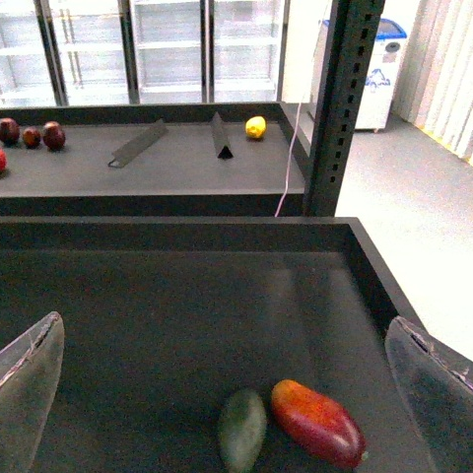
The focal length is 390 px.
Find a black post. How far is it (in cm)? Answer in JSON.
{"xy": [355, 19], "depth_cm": 61.7}
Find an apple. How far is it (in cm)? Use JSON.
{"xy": [7, 125], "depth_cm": 136.5}
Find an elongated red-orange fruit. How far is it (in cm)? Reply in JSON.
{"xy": [315, 421], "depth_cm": 45.9}
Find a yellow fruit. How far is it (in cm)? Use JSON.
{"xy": [256, 125], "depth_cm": 132.7}
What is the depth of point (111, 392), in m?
0.547
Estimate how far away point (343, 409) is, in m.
0.469
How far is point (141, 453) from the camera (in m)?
0.470
